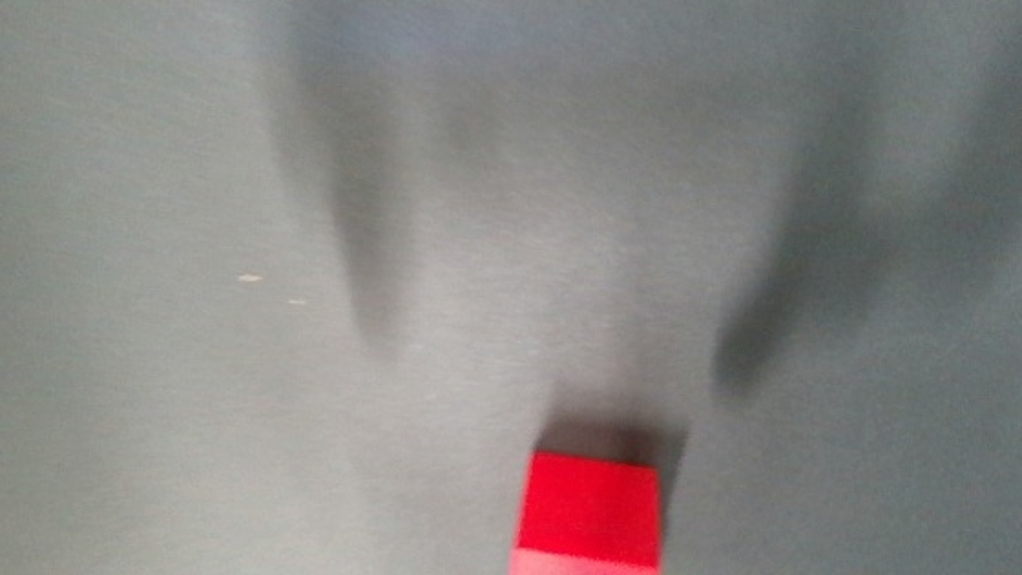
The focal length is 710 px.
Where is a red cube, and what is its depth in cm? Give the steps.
Pixel: (584, 564)
Opposite edges: (516, 542), (659, 562)
Apparent size = √((659 − 516)² + (562 − 542)²) = 144 px
Real size ≈ 3.5 cm
Depth = focal length × real size / apparent size = 710 × 3.5 / 144 = 17.3 cm
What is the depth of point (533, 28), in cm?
13.6
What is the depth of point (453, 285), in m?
0.171
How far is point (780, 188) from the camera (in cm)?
14.6
